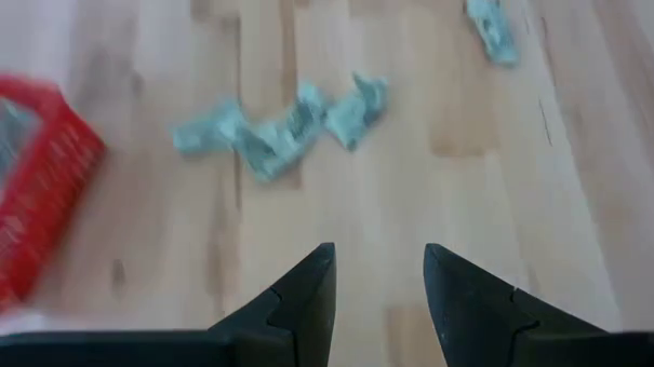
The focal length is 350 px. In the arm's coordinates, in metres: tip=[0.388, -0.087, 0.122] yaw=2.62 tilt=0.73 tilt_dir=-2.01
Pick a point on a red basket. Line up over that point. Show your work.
Red basket: pixel (63, 152)
Going straight down, the gripper lands at: (379, 296)
Offset right in the picture ≈ -0.196 m
Offset up in the picture ≈ 0.084 m
Picture right, in the arm's axes = (cos(yaw), sin(yaw)) = (cos(2.62), sin(2.62)) = (-0.867, 0.498)
Picture up, in the arm's axes = (-sin(yaw), cos(yaw)) = (-0.498, -0.867)
Move = offset right * picture right + offset up * picture up = -0.196 * (-0.867, 0.498) + 0.084 * (-0.498, -0.867) = (0.128, -0.170) m
New position = tip + move = (0.388, -0.087) + (0.128, -0.170) = (0.516, -0.257) m
Distance to move = sqrt(0.128^2 + (-0.170)^2) = 0.213 m
Lined up already (within 0.02 m)? 0.213 >= 0.02, so no
